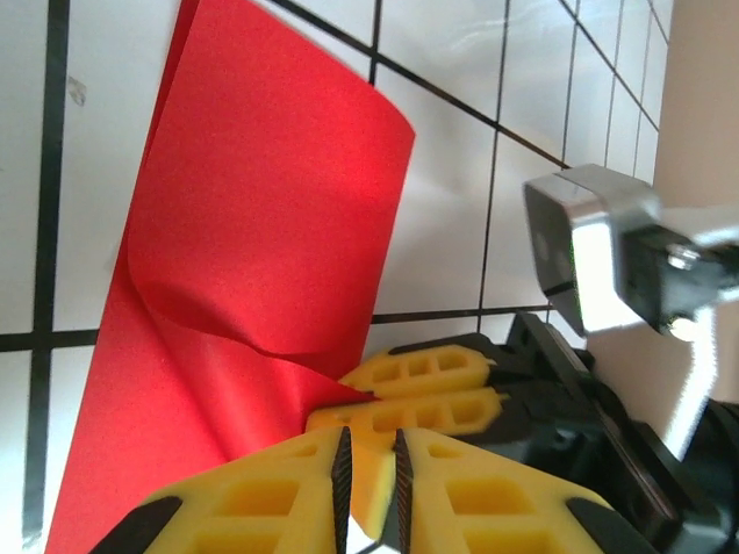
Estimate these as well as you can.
nearer item, pixel (460, 503) vs pixel (551, 182) - pixel (460, 503)
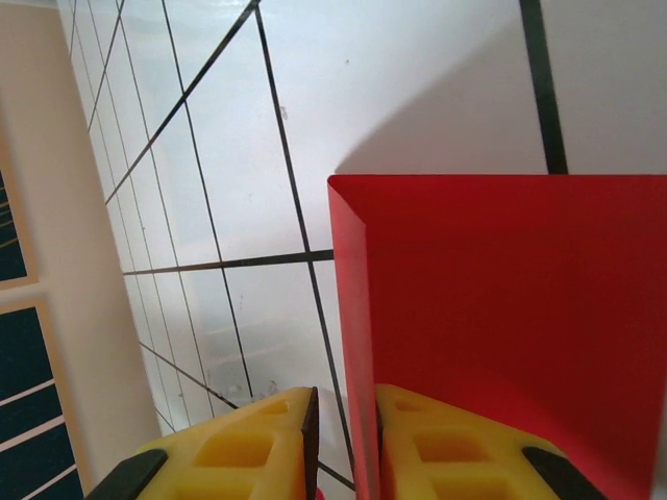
nearer item, pixel (454, 399) vs pixel (194, 88) - pixel (454, 399)
